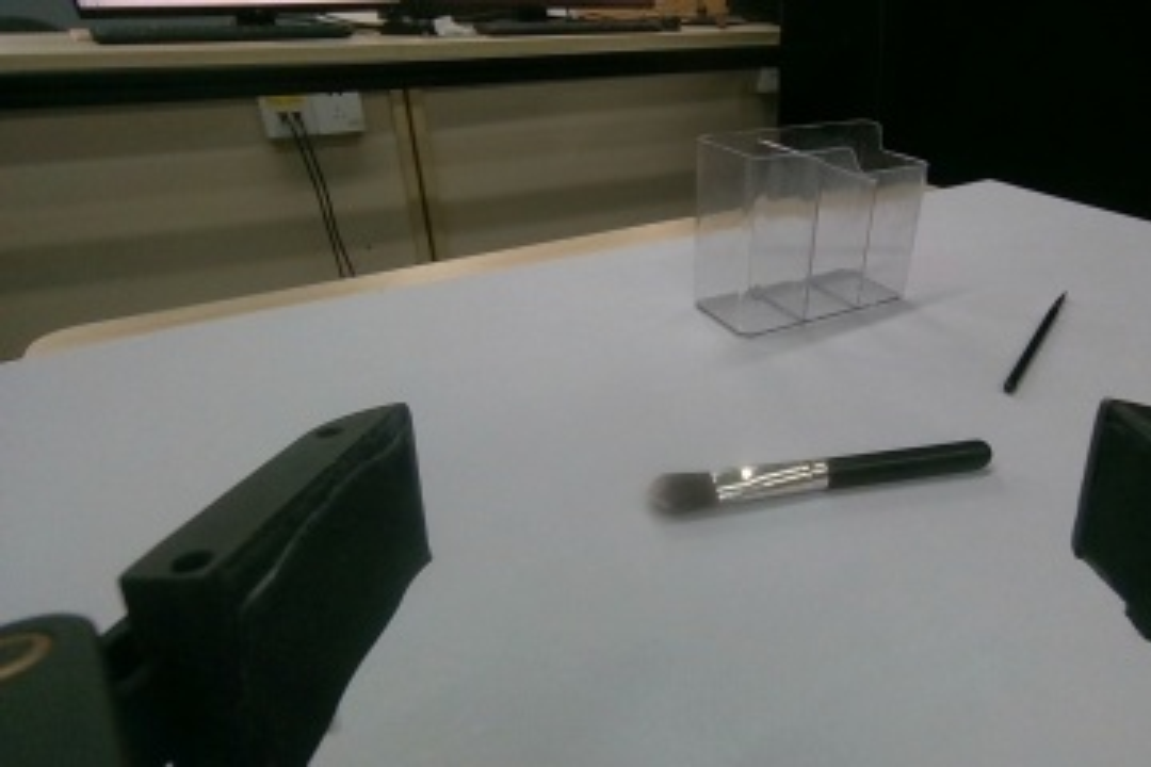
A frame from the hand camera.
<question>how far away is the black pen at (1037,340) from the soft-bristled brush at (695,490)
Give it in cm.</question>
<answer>24.1 centimeters</answer>
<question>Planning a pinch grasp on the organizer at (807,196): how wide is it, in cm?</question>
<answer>13.0 centimeters</answer>
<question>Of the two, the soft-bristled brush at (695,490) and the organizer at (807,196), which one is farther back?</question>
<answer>The organizer</answer>
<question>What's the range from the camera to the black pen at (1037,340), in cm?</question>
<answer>38.9 centimeters</answer>
